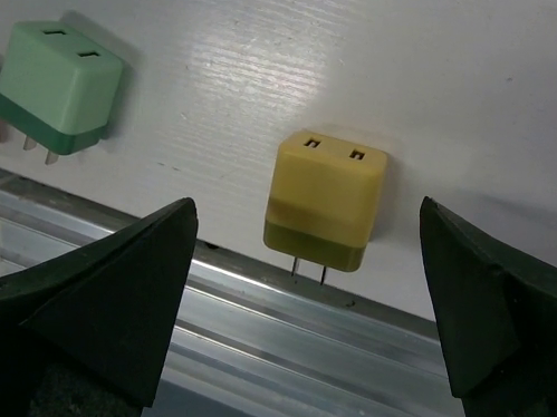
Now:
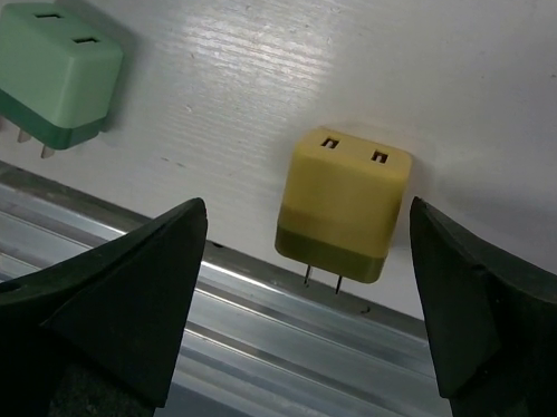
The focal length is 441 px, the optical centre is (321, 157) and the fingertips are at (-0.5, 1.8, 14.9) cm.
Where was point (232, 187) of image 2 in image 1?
[223, 189]
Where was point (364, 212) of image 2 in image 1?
[344, 205]
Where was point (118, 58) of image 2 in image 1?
[119, 71]
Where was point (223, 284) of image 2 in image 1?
[216, 283]
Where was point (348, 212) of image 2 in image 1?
[330, 206]
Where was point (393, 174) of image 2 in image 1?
[370, 170]
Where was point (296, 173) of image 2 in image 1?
[281, 171]
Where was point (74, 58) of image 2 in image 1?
[78, 70]
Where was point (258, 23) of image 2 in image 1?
[246, 37]
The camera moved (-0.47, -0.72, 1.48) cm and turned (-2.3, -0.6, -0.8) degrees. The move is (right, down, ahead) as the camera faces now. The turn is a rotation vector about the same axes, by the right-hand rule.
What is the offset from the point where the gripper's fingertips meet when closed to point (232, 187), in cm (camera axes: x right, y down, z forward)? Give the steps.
In image 1: (223, 189)
Lens distortion: small
Corrected for the turn = (223, 189) rotated by (2.3, 0.6, 0.8) degrees = (228, 170)
Disparity in y = 170 - 187 = -17 px
Pixels from centre = 170 - 157 = 13 px
Depth = (focal length × move down - pixels from centre × move ahead) / disparity = (441 × (-0.72) - 13 × 1.48) / (-17) = (-317.52 - 19.24) / (-17) = -336.76 / (-17) = 19.8 cm
Right of the camera = (x - centre x) × depth / focal length = (232 - 321) × 19.8 / 441 = -4.0 cm
Down from the camera = (y - centre y) × depth / focal length = (187 - 157) × 19.8 / 441 = 1.3 cm
Offset = (right, down, depth) - fingertips = (-4.0, 1.3, 19.8) - (-0.5, 1.8, 14.9) = (-3.5, -0.5, 4.9) cm
If I closed now, would that point be between the fingertips? no
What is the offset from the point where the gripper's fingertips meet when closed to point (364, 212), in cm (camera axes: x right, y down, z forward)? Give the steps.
In image 1: (344, 205)
Lens distortion: small
Corrected for the turn = (344, 205) rotated by (2.3, 0.6, 0.8) degrees = (348, 188)
Disparity in y = 188 - 212 = -24 px
Pixels from centre = 188 - 157 = 31 px
Depth = (focal length × move down - pixels from centre × move ahead) / disparity = (441 × (-0.72) - 31 × 1.48) / (-24) = (-317.52 - 45.88) / (-24) = -363.4 / (-24) = 15.1 cm
Right of the camera = (x - centre x) × depth / focal length = (364 - 321) × 15.1 / 441 = 1.5 cm
Down from the camera = (y - centre y) × depth / focal length = (212 - 157) × 15.1 / 441 = 1.9 cm
Offset = (right, down, depth) - fingertips = (1.5, 1.9, 15.1) - (-0.5, 1.8, 14.9) = (2.0, 0.1, 0.2) cm
If I closed now, would that point be between the fingertips? maybe
